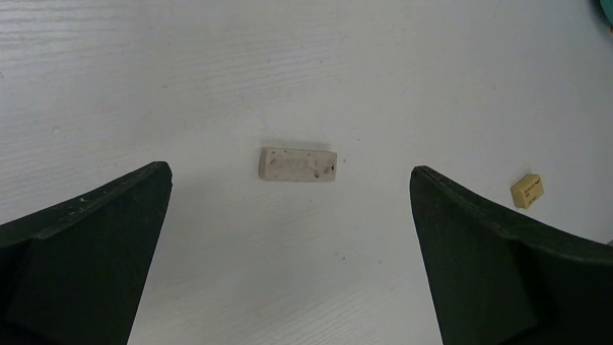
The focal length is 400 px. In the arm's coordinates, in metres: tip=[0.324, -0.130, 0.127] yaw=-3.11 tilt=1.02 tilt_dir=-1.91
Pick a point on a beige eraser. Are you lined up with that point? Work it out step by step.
Beige eraser: at (297, 163)
Spot straight below the gripper: (205, 159)
Gap right in the image ≈ 0.058 m
Gap up in the image ≈ -0.004 m
Image right, in the arm's axes = (cos(yaw), sin(yaw)) = (cos(-3.11), sin(-3.11)) = (-1.000, -0.032)
Image up, in the arm's axes = (-sin(yaw), cos(yaw)) = (0.032, -1.000)
Move = gap right · image right + gap up · image up = 0.058 · (-1.000, -0.032) + (-0.004) · (0.032, -1.000) = (-0.058, 0.002) m
New position = tip + move = (0.324, -0.130) + (-0.058, 0.002) = (0.266, -0.128) m
Distance to move = √((-0.058)² + 0.002²) = 0.058 m
Lined up (within 0.02 m)? 0.058 ≥ 0.02, so no
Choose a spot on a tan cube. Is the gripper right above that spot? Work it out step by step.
Tan cube: at (529, 190)
Spot straight below the gripper: (205, 159)
Gap right in the image ≈ 0.315 m
Gap up in the image ≈ -0.037 m
Image right, in the arm's axes = (cos(yaw), sin(yaw)) = (cos(-3.11), sin(-3.11)) = (-1.000, -0.032)
Image up, in the arm's axes = (-sin(yaw), cos(yaw)) = (0.032, -1.000)
Move = gap right · image right + gap up · image up = 0.315 · (-1.000, -0.032) + (-0.037) · (0.032, -1.000) = (-0.316, 0.027) m
New position = tip + move = (0.324, -0.130) + (-0.316, 0.027) = (0.008, -0.103) m
Distance to move = √((-0.316)² + 0.027²) = 0.317 m
Lined up (within 0.02 m)? 0.317 ≥ 0.02, so no
